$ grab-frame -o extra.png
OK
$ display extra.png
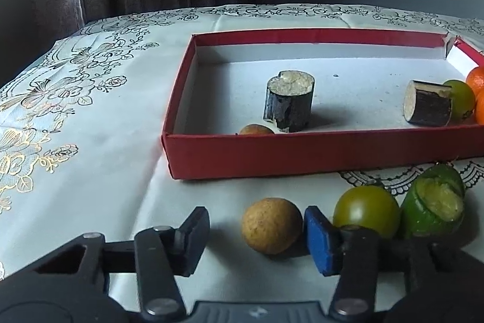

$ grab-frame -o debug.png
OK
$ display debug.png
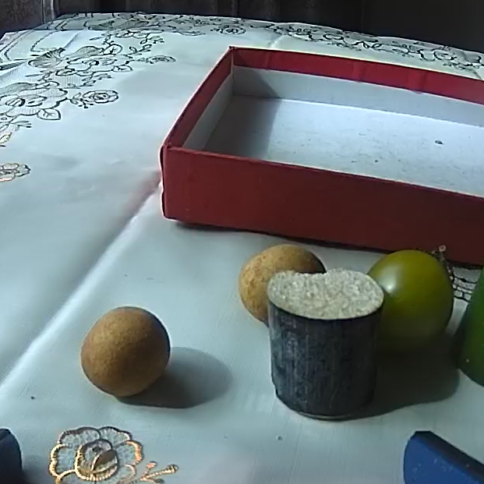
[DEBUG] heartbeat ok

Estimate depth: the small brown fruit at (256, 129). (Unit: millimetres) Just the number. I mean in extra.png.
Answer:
193
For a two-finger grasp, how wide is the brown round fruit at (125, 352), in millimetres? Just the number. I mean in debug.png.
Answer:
27
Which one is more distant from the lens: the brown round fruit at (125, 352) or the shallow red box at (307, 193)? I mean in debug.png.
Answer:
shallow red box
